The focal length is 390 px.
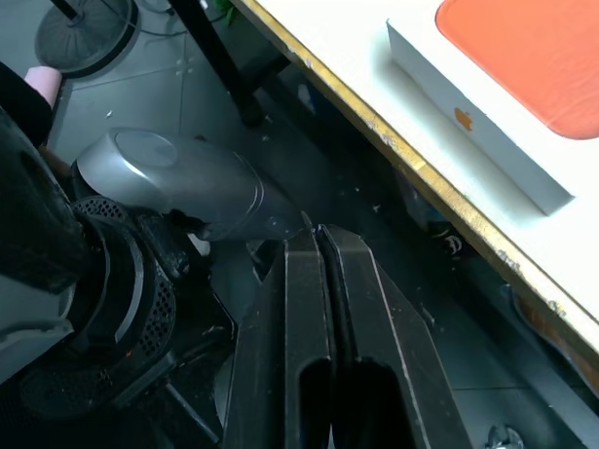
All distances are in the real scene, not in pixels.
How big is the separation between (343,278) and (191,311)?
0.18 metres

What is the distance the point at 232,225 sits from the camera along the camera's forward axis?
1.416ft

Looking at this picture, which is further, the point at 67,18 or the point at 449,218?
the point at 67,18

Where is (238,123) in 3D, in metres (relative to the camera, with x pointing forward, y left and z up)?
(0.946, 0.151, 0.249)

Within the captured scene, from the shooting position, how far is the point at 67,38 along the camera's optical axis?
1.07 m

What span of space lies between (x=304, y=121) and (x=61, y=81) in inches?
28.96

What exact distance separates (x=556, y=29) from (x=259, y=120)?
79.5cm

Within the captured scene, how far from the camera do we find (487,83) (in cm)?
17.6

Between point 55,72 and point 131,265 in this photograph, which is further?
point 55,72

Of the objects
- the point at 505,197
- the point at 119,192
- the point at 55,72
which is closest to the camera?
the point at 505,197

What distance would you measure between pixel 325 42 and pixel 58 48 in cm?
116.4

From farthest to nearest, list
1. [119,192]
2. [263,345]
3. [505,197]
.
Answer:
1. [119,192]
2. [505,197]
3. [263,345]

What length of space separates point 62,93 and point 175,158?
984 mm

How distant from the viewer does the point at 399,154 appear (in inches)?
7.38

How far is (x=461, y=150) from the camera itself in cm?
17.9

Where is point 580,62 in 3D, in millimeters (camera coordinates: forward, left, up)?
(173, -126, 72)

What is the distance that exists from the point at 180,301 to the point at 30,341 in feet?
0.29

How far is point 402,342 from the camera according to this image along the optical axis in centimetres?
6.2

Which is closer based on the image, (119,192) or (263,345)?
(263,345)

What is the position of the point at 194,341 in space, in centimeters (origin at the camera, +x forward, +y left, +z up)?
(22.9, 6.3, -6.9)

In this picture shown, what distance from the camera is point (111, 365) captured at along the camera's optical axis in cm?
20.1

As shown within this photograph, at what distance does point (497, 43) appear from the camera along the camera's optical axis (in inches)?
7.30

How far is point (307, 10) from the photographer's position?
23.0 centimetres
